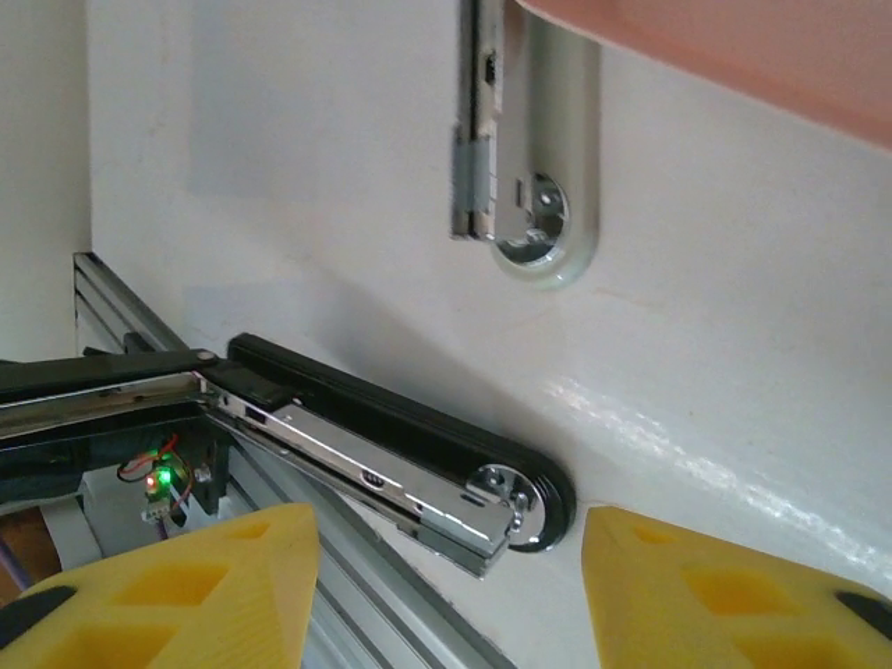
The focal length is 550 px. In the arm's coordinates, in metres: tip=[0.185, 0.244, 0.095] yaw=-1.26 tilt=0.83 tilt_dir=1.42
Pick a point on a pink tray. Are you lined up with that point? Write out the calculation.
Pink tray: pixel (813, 56)
Spot straight below the gripper: (661, 427)
Error right in the image ≈ 0.029 m
Error up in the image ≈ 0.091 m
Image right, in the arm's axes = (cos(yaw), sin(yaw)) = (cos(-1.26), sin(-1.26)) = (0.306, -0.952)
Image up, in the arm's axes = (-sin(yaw), cos(yaw)) = (0.952, 0.306)
Move = error right × image right + error up × image up = 0.029 × (0.306, -0.952) + 0.091 × (0.952, 0.306) = (0.096, 0.000) m
Target = tip + move = (0.185, 0.244) + (0.096, 0.000) = (0.281, 0.244) m
Length of the move = √(0.096² + 0.000²) = 0.096 m
Lined up (within 0.02 m)? 0.096 ≥ 0.02, so no
